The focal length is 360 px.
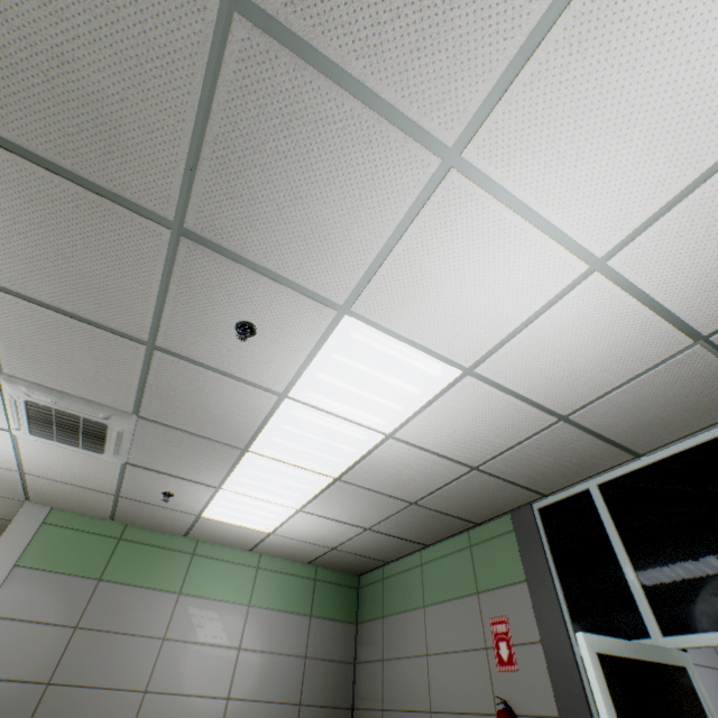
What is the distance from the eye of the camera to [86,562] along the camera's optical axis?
183 inches

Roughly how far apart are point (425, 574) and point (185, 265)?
16.3 feet

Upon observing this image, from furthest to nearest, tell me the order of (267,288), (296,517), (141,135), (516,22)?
(296,517)
(267,288)
(141,135)
(516,22)

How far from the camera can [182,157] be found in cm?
165

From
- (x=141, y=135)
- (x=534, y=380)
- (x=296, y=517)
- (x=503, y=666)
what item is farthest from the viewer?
(x=296, y=517)

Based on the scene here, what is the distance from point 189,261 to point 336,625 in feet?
19.8

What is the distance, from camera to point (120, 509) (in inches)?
186

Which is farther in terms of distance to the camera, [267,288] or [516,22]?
[267,288]

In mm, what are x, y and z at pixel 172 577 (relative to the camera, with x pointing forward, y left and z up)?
(5012, 2608, -3046)

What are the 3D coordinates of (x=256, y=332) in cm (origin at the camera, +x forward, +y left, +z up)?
(237, 68, 17)

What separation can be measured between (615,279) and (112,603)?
6.30m

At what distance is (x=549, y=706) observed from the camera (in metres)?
3.09

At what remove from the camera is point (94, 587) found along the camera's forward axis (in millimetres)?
4559

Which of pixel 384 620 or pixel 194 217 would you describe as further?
pixel 384 620

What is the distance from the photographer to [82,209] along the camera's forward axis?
184 cm

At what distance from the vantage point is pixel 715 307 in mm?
2062

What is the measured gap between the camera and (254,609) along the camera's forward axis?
5270 mm

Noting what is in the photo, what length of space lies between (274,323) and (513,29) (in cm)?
178

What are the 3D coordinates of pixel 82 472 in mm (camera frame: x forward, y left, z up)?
(4012, 3090, -1272)

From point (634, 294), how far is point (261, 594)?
6.01 meters

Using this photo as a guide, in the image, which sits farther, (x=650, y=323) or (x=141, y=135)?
(x=650, y=323)

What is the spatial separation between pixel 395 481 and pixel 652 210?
305 cm

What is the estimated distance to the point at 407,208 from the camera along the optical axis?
1.75 metres
